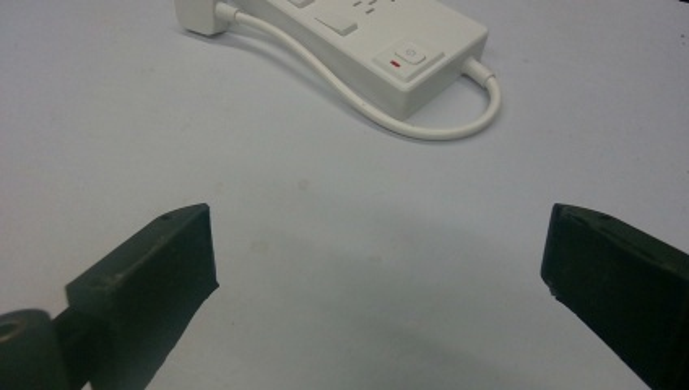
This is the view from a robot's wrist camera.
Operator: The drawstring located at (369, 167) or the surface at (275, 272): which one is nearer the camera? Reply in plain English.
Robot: This image doesn't seem to have a drawstring in it.
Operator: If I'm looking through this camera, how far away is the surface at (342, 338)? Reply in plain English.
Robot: I'd estimate 15.4 centimeters.
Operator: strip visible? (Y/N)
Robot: Y
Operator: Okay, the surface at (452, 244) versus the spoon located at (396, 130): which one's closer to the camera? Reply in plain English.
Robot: The camera can't see the spoon from here.
